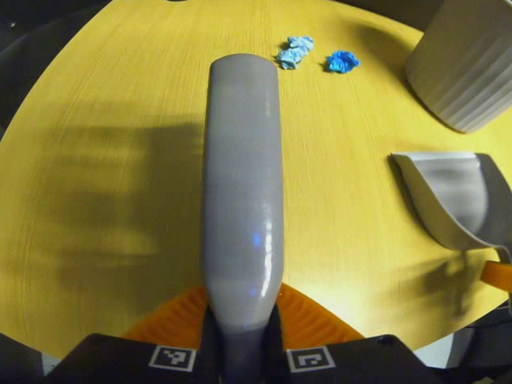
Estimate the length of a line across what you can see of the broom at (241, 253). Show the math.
Physical size ≈ 3.3 cm
Opposite edges: (201, 253), (283, 253)
Size in pixels = 283 − 201 = 82 px
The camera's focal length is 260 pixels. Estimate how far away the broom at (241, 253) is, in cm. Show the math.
Depth = focal length × physical size / size in pixels = 260 × 3.3 / 82 = 10.5 cm
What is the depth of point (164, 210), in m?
0.210
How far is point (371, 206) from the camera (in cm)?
24.7
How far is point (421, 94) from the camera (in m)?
0.336
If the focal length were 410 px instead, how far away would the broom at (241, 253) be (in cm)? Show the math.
Depth = focal length × physical size / size in pixels = 410 × 3.3 / 82 = 16.5 cm
